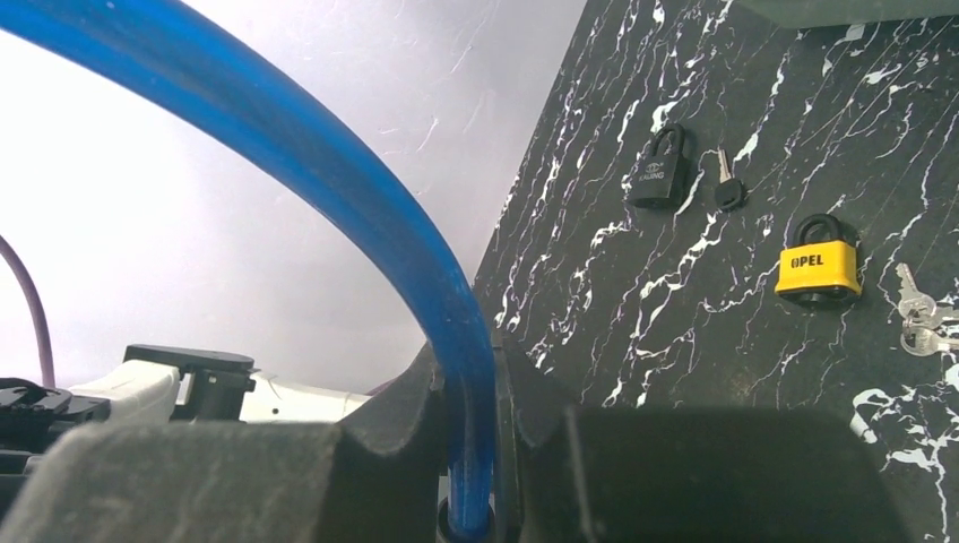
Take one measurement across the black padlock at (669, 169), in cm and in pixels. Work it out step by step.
Real size ~ 4.9 cm
Endpoints: (641, 160), (686, 175)
Size in the image = sqrt((686 - 641)**2 + (175 - 160)**2) = 47 px
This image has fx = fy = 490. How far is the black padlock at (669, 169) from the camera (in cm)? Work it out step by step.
Depth = focal length * real size / size in the image = 490 * 4.9 / 47 = 51.1 cm
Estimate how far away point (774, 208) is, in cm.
40.6
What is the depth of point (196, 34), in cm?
6.2
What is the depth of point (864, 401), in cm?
32.3
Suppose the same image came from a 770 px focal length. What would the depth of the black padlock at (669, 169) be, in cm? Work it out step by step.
Depth = focal length * real size / size in the image = 770 * 4.9 / 47 = 80.3 cm
